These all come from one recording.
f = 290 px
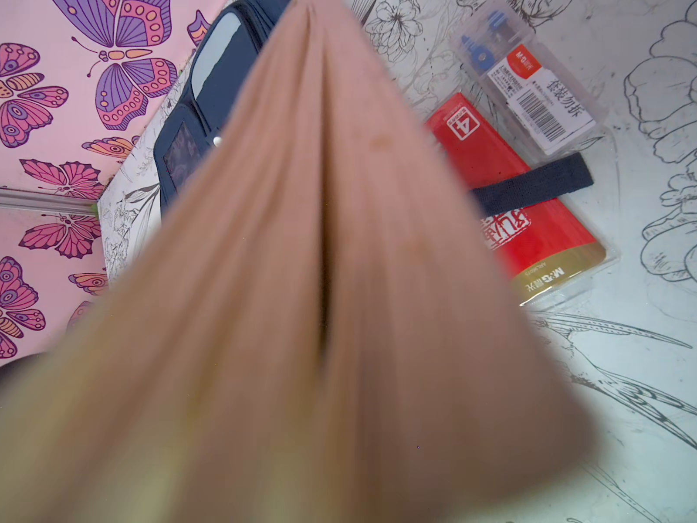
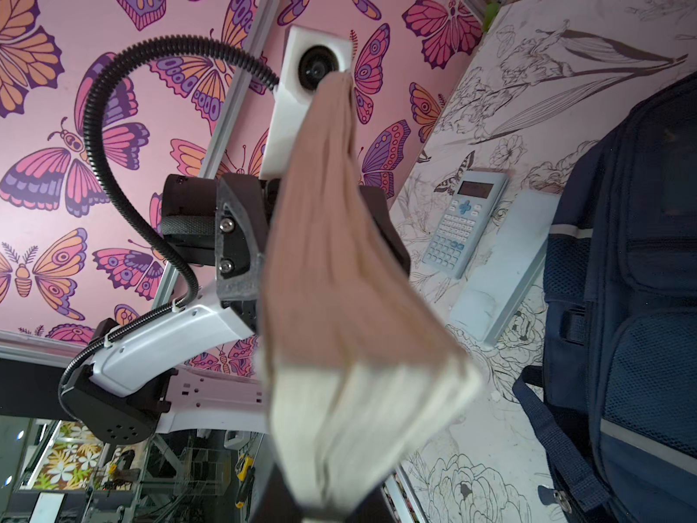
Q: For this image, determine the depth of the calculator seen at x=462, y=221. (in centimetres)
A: 49 cm
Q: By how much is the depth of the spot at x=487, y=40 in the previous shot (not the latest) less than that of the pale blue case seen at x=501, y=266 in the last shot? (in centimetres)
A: 16 cm
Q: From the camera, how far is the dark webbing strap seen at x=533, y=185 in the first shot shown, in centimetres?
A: 23 cm
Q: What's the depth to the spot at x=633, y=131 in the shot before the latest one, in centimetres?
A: 21 cm
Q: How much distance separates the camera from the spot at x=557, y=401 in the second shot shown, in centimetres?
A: 31 cm
